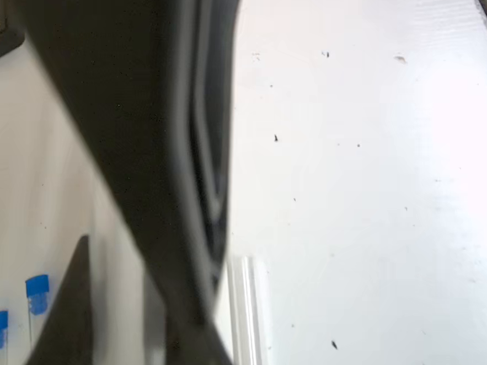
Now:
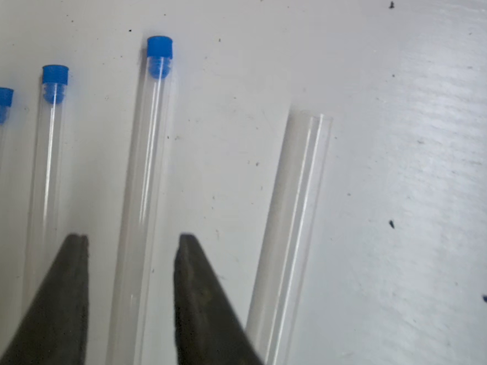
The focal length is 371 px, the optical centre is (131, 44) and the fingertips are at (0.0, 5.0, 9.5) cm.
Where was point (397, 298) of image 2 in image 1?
out of view
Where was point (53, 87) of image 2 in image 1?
[38, 298]
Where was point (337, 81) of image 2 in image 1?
[255, 219]
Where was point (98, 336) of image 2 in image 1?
out of view
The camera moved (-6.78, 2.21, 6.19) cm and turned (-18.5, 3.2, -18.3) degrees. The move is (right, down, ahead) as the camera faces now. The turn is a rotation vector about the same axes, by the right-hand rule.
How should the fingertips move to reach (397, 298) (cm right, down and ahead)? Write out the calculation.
In image 1: out of view, so can't triangulate
Depth by eye ~ 16.1 cm
Right of the camera ~ 11.6 cm
Down from the camera ~ 10.4 cm
From the fingertips = (right, down, depth) - fingertips = (11.6, 10.4, 16.1) - (0.0, 5.0, 9.5) = (11.6, 5.4, 6.6) cm
Would the fingertips close on that exact spot? no
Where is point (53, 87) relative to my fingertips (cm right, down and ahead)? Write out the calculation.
In image 1: (38, 298)
Lens distortion: small
Corrected for the turn = (38, 298) rotated by (18.5, -3.2, 18.3) degrees = (-20, 116)
Disparity in x = -20 - 53 = -73 px
Pixels from centre = -20 - 131 = -151 px
Depth = (focal length * move right - pixels from centre * move ahead) / disparity = (371 * (-6.78) - (-151) * 6.19) / (-73) = (-2515.38 - (-934.69)) / (-73) = -1580.69 / (-73) = 21.7 cm
Right of the camera ~ -4.6 cm
Down from the camera ~ 2.3 cm
From the fingertips = (right, down, depth) - fingertips = (-4.6, 2.3, 21.7) - (0.0, 5.0, 9.5) = (-4.6, -2.7, 12.2) cm
Would the fingertips close on that exact spot? no
